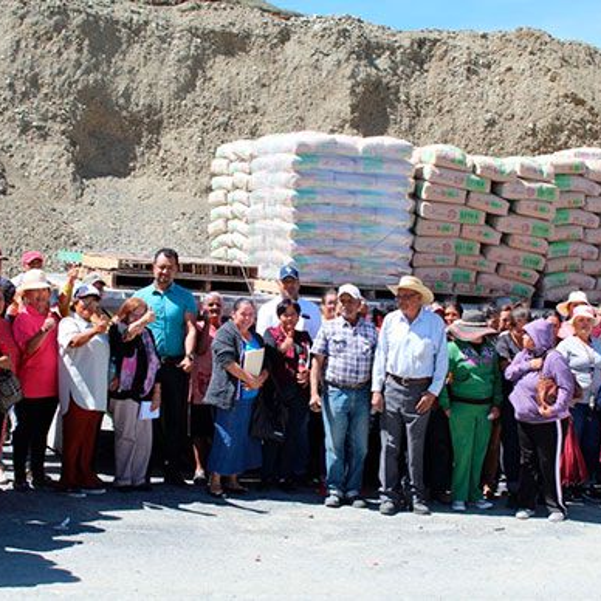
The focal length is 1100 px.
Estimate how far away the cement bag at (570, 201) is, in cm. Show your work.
Endpoints: (555, 202), (585, 203)
Real span ≈ 32.7 cm
Apparent span = √((585 − 555)² + (203 − 202)²) = 30 px
Distance from the camera = focal length × real span / apparent span = 1100 × 32.7 / 30 = 1199.0 cm
